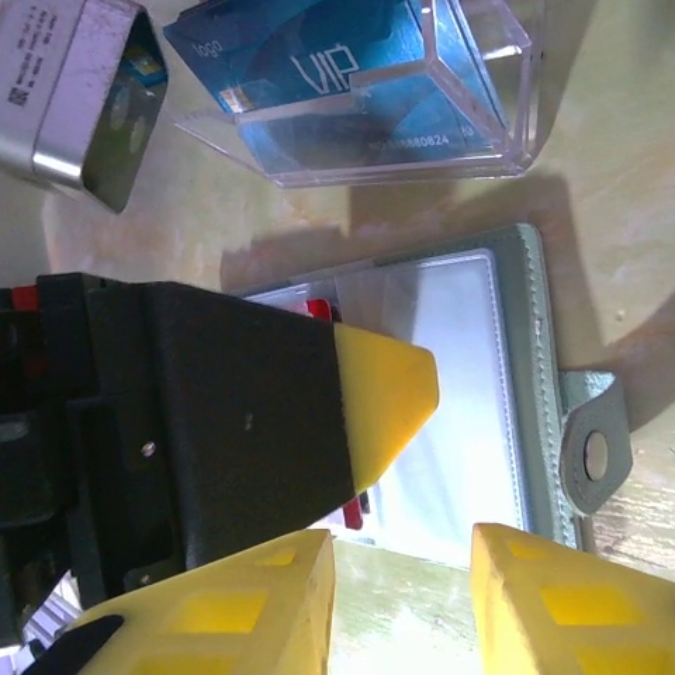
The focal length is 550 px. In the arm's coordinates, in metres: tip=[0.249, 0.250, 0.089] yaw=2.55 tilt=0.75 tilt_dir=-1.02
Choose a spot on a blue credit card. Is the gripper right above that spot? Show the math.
Blue credit card: pixel (277, 52)
Where the gripper would land: (575, 439)
Error right in the picture: about -0.069 m
Error up in the picture: about 0.105 m
Picture right, in the arm's axes = (cos(yaw), sin(yaw)) = (cos(2.55), sin(2.55)) = (-0.830, 0.558)
Picture up, in the arm's axes = (-sin(yaw), cos(yaw)) = (-0.558, -0.830)
Move = error right * picture right + error up * picture up = -0.069 * (-0.830, 0.558) + 0.105 * (-0.558, -0.830) = (-0.001, -0.126) m
Goal = tip + move = (0.249, 0.250) + (-0.001, -0.126) = (0.248, 0.124) m
Length of the move = sqrt((-0.001)^2 + (-0.126)^2) = 0.126 m
Lined up (within 0.02 m)? 0.126 >= 0.02, so no
